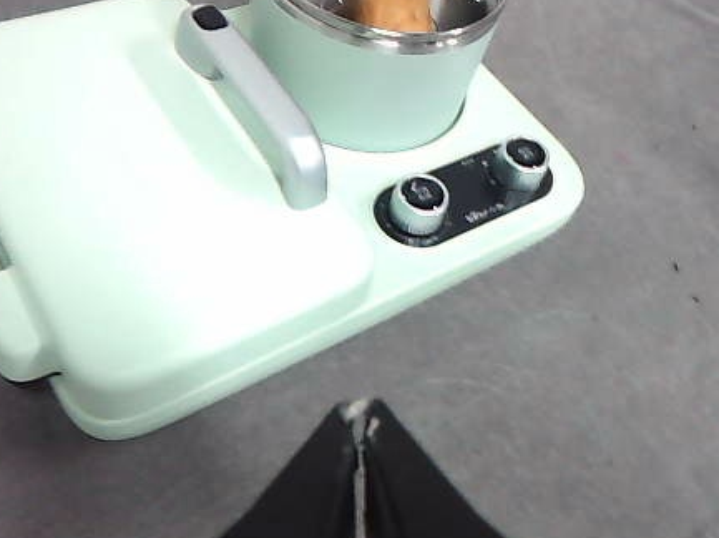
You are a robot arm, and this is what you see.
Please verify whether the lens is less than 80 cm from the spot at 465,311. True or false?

true

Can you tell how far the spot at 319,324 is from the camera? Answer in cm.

39.0 cm

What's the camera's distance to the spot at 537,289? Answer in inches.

20.1 in

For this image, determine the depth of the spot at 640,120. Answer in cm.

63.5 cm

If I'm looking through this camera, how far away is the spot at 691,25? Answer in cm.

73.0 cm

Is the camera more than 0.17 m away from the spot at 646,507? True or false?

true

